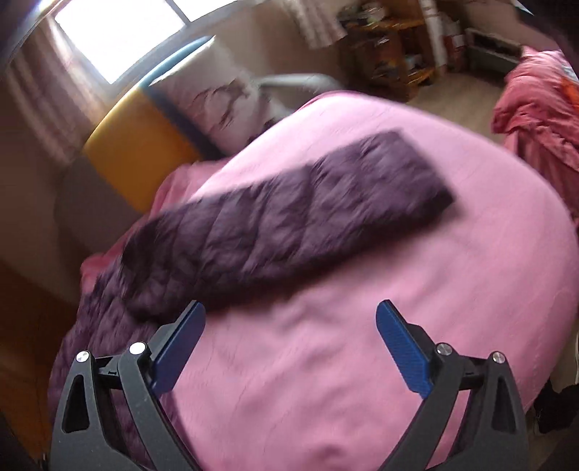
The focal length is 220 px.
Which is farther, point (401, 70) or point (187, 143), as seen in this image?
point (401, 70)

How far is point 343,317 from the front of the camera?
0.196 m

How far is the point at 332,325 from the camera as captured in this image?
0.644 ft

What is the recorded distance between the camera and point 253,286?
0.253 m

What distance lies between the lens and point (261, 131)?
79.9cm

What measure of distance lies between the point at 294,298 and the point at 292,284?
0.055 ft

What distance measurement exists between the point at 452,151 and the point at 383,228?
0.166 meters

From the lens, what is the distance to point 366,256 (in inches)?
8.51

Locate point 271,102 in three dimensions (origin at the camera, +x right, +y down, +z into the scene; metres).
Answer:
(-0.083, -0.583, 0.801)

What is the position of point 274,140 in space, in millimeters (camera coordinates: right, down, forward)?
(-32, -196, 396)

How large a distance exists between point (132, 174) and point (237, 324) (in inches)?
35.29

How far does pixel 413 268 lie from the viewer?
188mm

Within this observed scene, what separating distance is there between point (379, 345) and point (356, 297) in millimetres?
52

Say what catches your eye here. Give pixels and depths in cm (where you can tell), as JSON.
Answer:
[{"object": "cluttered wooden shelf", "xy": [391, 47]}, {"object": "patterned pillow", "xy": [217, 104], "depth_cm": 69.0}, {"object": "pink bed", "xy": [362, 362], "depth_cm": 16.6}, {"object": "dark purple quilted jacket", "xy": [275, 225]}]

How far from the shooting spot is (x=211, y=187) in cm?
40.8

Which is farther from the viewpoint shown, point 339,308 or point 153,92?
point 153,92

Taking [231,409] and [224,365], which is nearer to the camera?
[231,409]

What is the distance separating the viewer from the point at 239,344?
23.0 cm
